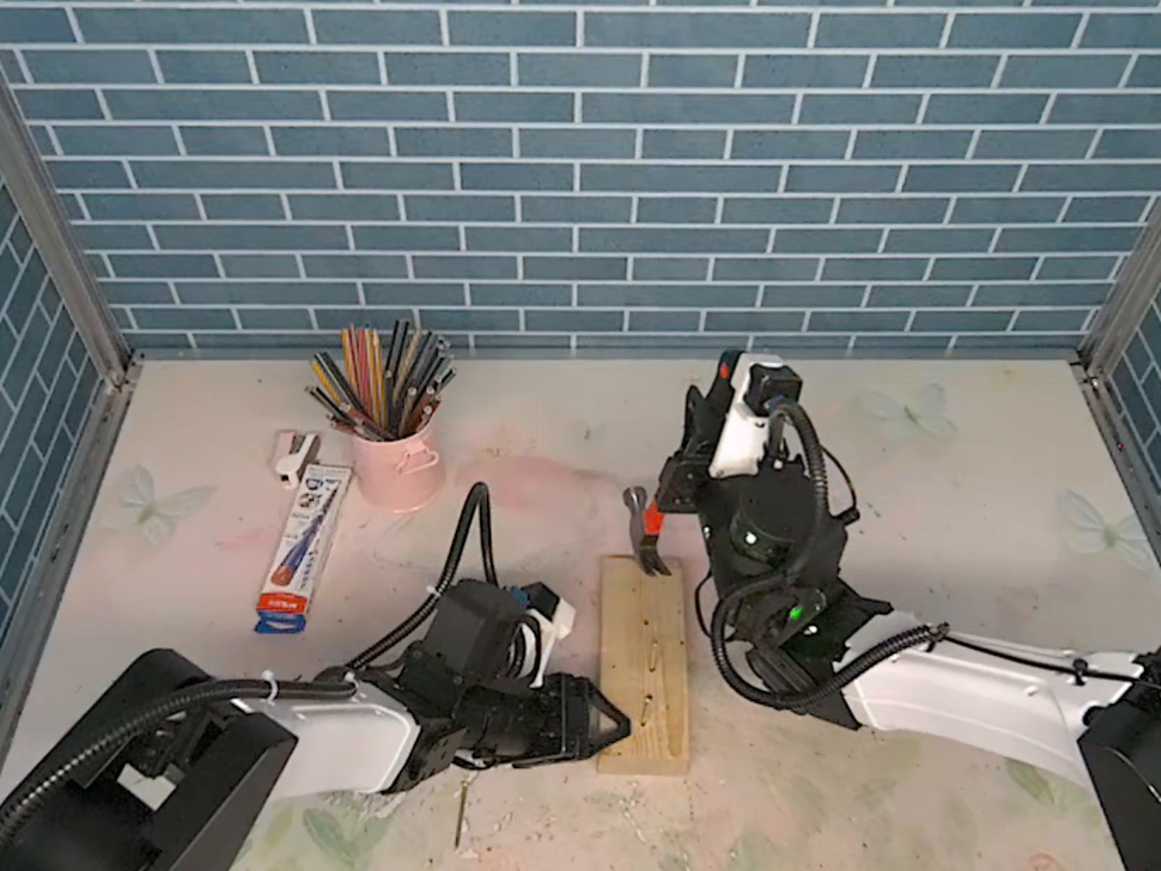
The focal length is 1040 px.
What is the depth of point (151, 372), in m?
1.231
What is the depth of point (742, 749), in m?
0.929
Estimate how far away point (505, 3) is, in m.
0.938
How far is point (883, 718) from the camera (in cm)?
63.0
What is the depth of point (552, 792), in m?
0.903
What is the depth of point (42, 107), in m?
1.015
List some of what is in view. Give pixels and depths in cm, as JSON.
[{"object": "pink metal pencil bucket", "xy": [396, 476], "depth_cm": 103.2}, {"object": "bundle of coloured pencils", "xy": [372, 384], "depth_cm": 104.4}, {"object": "white blue pencil box", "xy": [287, 591], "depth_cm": 100.9}]
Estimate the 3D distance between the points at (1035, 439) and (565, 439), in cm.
53.3
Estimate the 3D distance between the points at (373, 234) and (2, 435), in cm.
43.1
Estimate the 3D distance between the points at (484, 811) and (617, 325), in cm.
59.1
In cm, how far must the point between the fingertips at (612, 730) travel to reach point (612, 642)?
8.5
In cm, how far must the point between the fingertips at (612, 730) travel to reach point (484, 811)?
12.9
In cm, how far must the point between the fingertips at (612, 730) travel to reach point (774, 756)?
14.8
